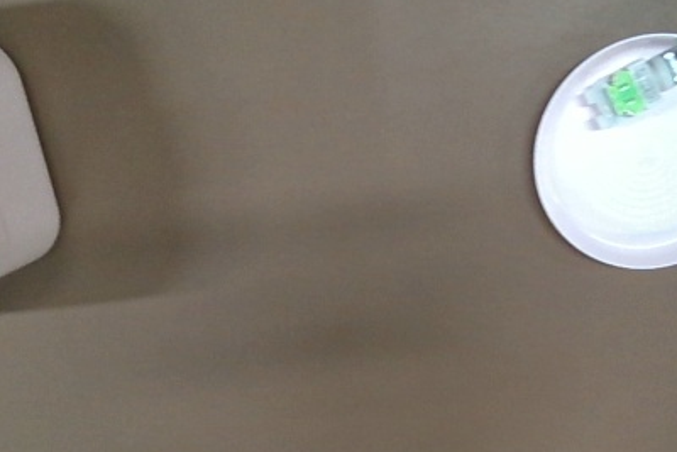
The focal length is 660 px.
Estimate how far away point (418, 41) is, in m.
0.525
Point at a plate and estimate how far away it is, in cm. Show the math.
Pixel: (643, 193)
Edge pixels: (653, 34), (653, 268)
Span in pixels = 268 - 34 = 234 px
Real span: about 18.5 cm
Depth = focal length * real span / span in pixels = 660 * 18.5 / 234 = 52.2 cm
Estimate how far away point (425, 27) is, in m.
0.521
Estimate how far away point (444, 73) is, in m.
0.531
